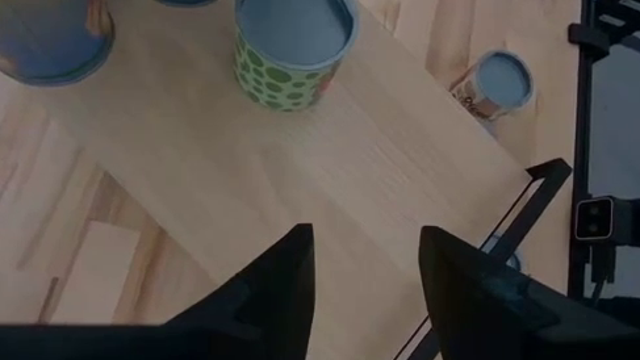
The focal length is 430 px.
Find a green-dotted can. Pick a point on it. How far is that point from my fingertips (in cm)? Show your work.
Where the fingertips would meet: at (376, 249), depth ≈ 11.0 cm
Green-dotted can: at (295, 7), depth ≈ 22.4 cm
Ahead = object depth − fingertip depth = 22.4 − 11.0 = 11.4 cm
Right of the fingertips ≈ -3.2 cm
Down from the fingertips ≈ -10.8 cm
Distance = √(ahead² + right² + down²) = √(11.4² + (-3.2)² + (-10.8)²) = 16.0 cm
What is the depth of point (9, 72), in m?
0.22
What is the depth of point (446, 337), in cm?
9.0
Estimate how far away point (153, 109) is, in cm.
24.6
